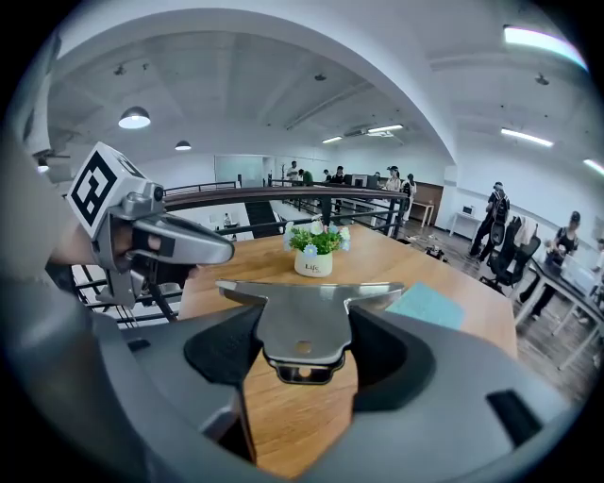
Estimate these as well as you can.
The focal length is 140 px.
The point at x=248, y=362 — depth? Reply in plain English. About 0.2 feet.
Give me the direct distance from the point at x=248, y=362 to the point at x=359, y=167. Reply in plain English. It's about 20.4 feet.
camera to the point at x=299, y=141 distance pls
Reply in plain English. The camera is 16.7 feet from the point at x=299, y=141.
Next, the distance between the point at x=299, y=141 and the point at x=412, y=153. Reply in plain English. Estimated: 13.8 feet.
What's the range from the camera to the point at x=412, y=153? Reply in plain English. Around 11.5 feet.
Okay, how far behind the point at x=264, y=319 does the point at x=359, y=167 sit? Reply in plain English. The gap is 16.5 feet.
